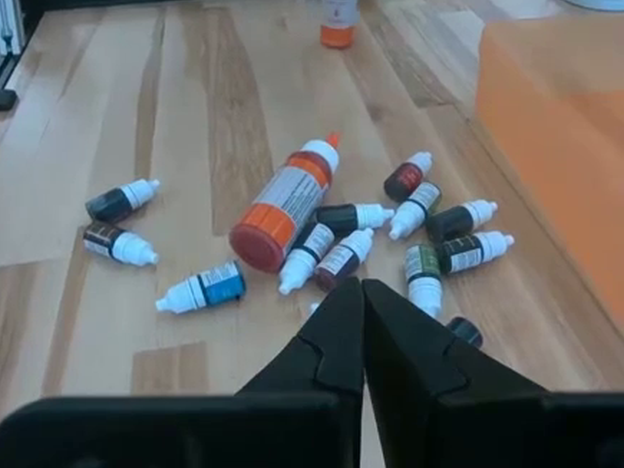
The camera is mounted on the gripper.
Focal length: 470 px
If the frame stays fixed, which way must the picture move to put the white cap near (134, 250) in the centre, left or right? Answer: right
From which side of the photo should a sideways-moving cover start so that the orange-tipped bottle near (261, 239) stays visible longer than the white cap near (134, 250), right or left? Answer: left
